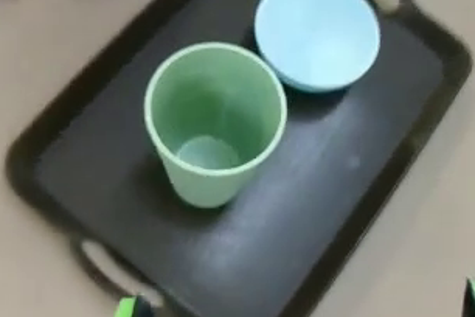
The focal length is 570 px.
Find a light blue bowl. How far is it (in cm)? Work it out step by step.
Location: (315, 24)
Opposite edges: (255, 34), (379, 34)
Span in the image = 379 - 255 = 124 px
Real span ≈ 11.5 cm
Distance = focal length * real span / span in the image = 570 * 11.5 / 124 = 52.9 cm
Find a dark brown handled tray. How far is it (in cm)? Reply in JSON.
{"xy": [242, 271], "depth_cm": 47.1}
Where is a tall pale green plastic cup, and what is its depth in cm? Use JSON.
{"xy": [214, 100], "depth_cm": 42.5}
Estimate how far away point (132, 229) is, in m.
0.470
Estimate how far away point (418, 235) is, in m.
0.507
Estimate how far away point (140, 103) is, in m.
0.511
